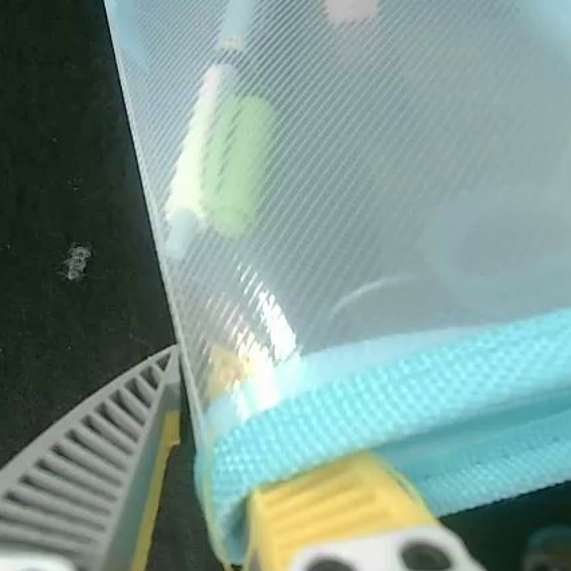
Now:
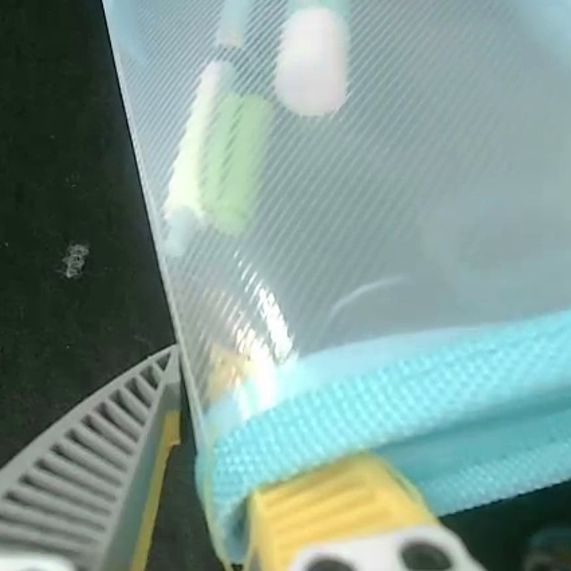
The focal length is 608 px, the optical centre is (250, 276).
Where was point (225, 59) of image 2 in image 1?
[227, 62]
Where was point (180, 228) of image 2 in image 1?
[181, 230]
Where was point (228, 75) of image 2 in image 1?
[229, 78]
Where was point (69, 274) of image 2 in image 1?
[70, 276]
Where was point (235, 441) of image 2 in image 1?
[234, 440]
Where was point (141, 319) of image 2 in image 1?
[142, 321]
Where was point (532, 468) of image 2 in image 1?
[529, 471]
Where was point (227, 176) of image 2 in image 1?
[228, 180]
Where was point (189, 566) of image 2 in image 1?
[189, 567]
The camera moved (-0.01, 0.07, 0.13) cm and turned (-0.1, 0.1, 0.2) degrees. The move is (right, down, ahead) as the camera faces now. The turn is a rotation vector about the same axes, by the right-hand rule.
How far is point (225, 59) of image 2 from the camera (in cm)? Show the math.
Same point in image 1: (227, 62)
Lens distortion: small
Without the rotation = (227, 62) rotated by (0.1, -0.1, -0.2) degrees = (225, 61)
Shift in y = 61 - 59 = 2 px, too small to triangulate
Estimated depth ≈ 18.9 cm
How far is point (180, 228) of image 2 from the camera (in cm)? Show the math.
Same point in image 1: (181, 230)
Lens distortion: small
Without the rotation = (181, 230) rotated by (0.1, -0.1, -0.2) degrees = (180, 229)
Shift in y = 229 - 228 = 1 px, too small to triangulate
Estimated depth ≈ 16.1 cm
